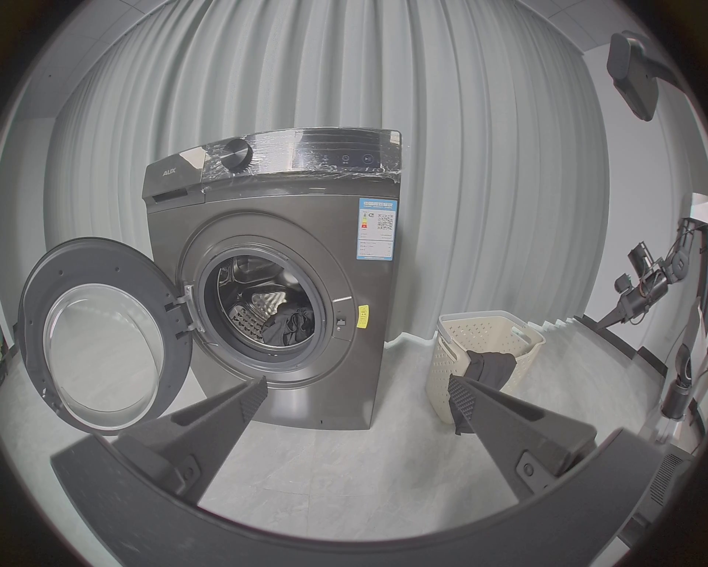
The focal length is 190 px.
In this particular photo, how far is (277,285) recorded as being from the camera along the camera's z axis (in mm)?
696

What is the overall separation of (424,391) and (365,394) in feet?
1.331

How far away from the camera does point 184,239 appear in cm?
33.3

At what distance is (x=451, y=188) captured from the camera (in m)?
0.788

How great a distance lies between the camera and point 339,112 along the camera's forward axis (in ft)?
2.268

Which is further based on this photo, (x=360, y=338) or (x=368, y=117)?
(x=368, y=117)

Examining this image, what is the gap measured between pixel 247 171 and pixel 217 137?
0.790 meters

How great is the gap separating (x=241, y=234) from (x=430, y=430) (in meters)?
0.836

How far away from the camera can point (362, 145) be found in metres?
0.282

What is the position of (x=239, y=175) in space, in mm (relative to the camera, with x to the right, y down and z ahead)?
(-205, -192, 285)

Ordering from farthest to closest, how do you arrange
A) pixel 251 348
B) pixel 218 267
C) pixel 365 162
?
1. pixel 251 348
2. pixel 218 267
3. pixel 365 162

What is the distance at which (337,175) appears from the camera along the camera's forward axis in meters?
0.295

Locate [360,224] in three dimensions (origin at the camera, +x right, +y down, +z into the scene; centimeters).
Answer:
(1.2, -10.4, 33.1)

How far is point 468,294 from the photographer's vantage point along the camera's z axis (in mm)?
963

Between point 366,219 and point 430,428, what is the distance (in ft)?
2.411

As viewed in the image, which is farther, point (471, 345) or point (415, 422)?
point (471, 345)

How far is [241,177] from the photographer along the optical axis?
0.289 m

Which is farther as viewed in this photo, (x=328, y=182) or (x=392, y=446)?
(x=392, y=446)

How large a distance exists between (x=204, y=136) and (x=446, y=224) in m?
1.267

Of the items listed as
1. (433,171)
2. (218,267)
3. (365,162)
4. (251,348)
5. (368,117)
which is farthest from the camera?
(433,171)

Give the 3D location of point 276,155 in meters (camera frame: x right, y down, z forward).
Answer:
(-0.134, -0.221, 0.281)

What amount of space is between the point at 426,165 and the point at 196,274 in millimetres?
1009

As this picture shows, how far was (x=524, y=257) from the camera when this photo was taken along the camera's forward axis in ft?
3.000
